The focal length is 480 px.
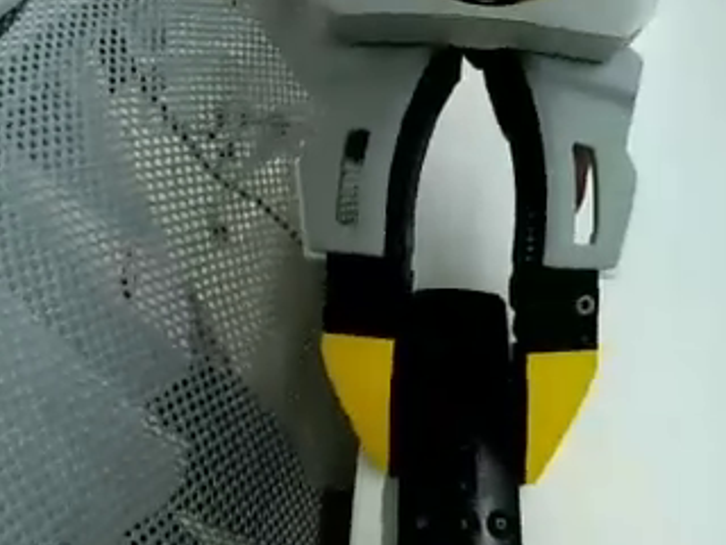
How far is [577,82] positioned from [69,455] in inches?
6.97

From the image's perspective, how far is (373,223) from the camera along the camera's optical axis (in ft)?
0.40

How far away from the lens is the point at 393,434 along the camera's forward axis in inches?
5.30

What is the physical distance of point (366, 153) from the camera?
119 millimetres

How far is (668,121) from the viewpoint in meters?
0.26

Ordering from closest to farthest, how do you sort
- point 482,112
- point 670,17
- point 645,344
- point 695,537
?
1. point 695,537
2. point 645,344
3. point 482,112
4. point 670,17

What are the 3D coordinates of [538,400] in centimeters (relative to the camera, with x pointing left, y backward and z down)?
(-4.6, -11.8, 3.4)

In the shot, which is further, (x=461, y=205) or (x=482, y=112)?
(x=482, y=112)

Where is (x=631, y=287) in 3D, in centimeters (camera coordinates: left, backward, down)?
(-11.3, -18.1, 0.4)

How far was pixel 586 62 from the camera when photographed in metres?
0.10

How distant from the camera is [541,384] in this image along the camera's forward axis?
0.383 feet

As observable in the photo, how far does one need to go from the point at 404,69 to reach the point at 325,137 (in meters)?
0.03

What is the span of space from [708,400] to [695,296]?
0.170 feet

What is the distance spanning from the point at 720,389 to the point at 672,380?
0.075 ft

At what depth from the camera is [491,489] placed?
121mm

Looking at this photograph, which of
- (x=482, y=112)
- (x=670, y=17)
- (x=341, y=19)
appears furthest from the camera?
(x=670, y=17)

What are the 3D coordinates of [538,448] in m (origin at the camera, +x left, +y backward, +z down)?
(-0.049, -0.123, 0.050)

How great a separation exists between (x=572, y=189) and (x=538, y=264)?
0.83 inches

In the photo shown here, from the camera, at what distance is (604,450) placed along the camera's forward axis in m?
0.14

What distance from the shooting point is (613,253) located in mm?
109

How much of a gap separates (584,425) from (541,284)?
69 mm

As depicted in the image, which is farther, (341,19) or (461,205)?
(461,205)

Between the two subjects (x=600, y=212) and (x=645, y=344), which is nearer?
(x=600, y=212)
